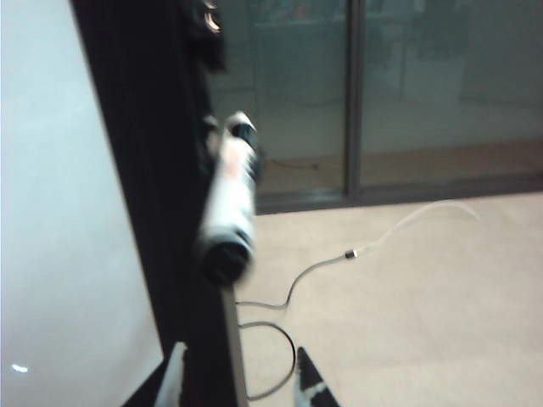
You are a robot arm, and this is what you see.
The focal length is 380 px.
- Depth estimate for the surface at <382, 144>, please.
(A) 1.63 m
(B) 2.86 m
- A
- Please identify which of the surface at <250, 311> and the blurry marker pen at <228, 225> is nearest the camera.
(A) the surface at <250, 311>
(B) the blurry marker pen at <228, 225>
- B
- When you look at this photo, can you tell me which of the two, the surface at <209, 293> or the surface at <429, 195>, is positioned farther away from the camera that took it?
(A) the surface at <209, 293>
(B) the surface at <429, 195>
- B
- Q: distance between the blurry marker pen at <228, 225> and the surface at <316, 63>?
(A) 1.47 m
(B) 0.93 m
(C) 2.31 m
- A
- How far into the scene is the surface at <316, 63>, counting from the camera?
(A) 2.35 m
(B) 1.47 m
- B
